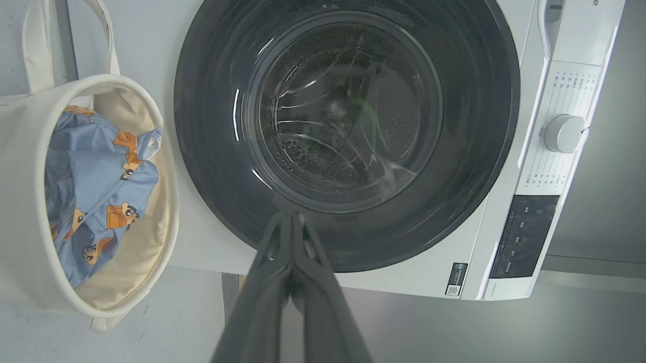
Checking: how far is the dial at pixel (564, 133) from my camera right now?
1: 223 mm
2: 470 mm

2

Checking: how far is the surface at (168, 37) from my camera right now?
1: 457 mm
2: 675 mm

1

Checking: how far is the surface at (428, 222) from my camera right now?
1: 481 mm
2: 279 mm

1

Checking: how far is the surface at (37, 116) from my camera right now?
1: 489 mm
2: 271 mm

2

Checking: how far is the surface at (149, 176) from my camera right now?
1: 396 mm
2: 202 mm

1

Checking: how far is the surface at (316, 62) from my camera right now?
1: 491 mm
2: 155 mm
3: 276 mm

1

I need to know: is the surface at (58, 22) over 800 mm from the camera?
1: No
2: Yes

1

